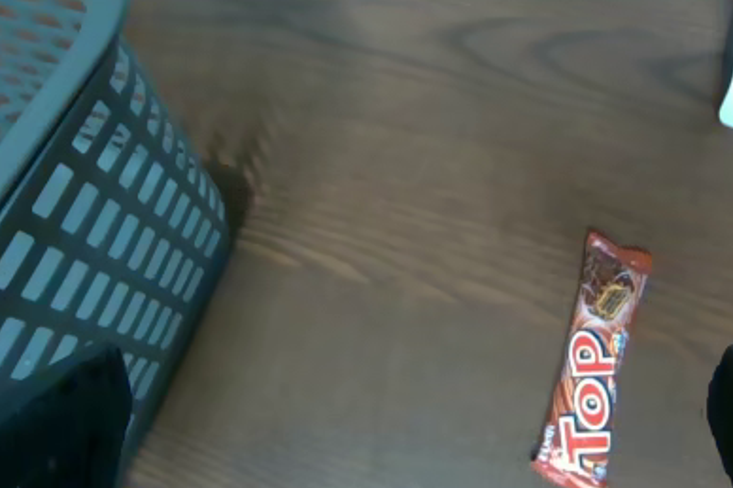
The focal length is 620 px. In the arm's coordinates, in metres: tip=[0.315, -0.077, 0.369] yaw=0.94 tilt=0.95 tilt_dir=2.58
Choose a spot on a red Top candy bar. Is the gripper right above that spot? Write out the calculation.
Red Top candy bar: pixel (599, 369)
Spot straight below the gripper: (463, 464)
Gap right in the picture ≈ 0.097 m
Gap up in the picture ≈ 0.059 m
Picture right, in the arm's axes = (cos(yaw), sin(yaw)) = (cos(0.94), sin(0.94)) = (0.590, 0.808)
Picture up, in the arm's axes = (-sin(yaw), cos(yaw)) = (-0.808, 0.590)
Move = gap right × picture right + gap up × picture up = 0.097 × (0.590, 0.808) + 0.059 × (-0.808, 0.590) = (0.010, 0.113) m
New position = tip + move = (0.315, -0.077) + (0.010, 0.113) = (0.325, 0.036) m
Distance to move = √(0.010² + 0.113²) = 0.113 m
Lined up (within 0.02 m)? 0.113 ≥ 0.02, so no
